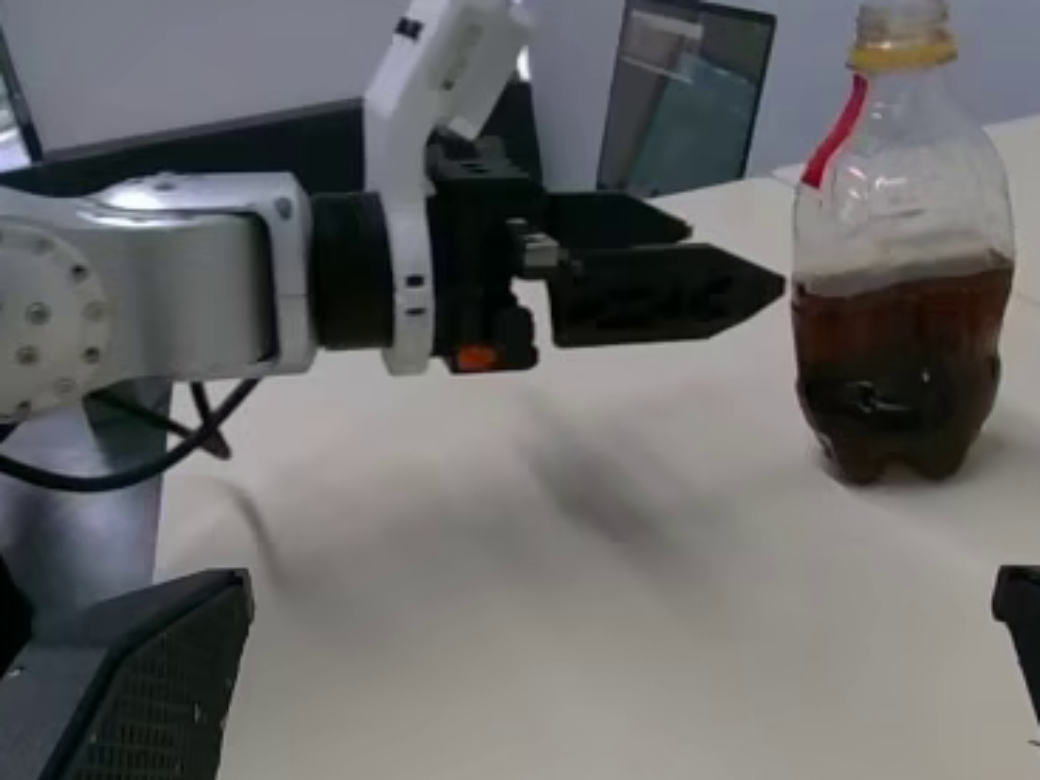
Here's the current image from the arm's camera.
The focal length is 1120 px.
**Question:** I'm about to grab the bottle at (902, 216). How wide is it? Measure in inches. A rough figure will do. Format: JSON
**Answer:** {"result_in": 3}

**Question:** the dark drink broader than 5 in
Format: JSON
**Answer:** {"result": false}

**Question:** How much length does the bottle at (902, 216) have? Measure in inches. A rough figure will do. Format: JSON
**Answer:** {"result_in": 6}

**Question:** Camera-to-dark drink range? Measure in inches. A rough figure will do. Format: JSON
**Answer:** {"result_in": 14}

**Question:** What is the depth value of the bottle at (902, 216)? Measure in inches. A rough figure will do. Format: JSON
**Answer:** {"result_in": 13}

